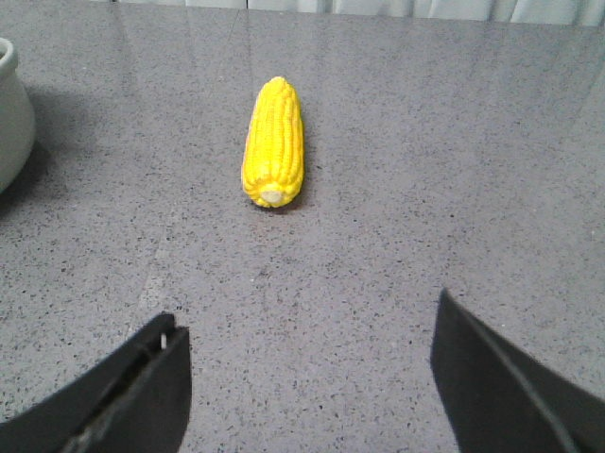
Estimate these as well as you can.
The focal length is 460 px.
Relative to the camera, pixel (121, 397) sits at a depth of 0.080 metres.
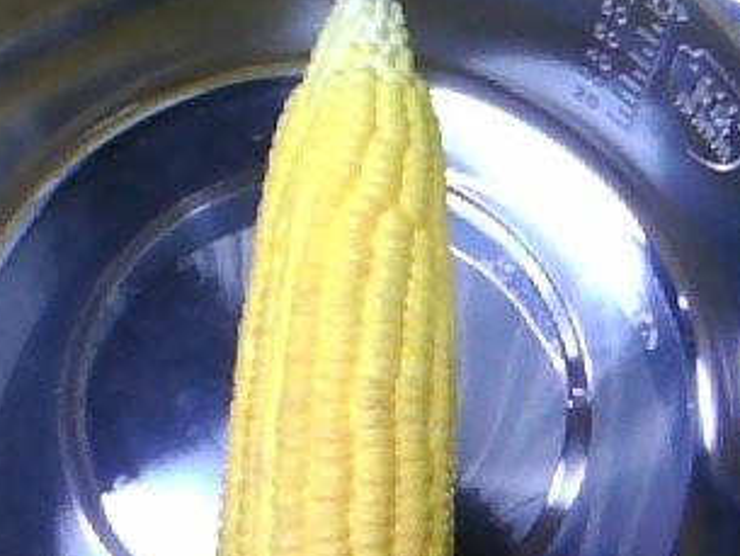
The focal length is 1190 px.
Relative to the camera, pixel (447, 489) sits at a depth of 0.235 metres.
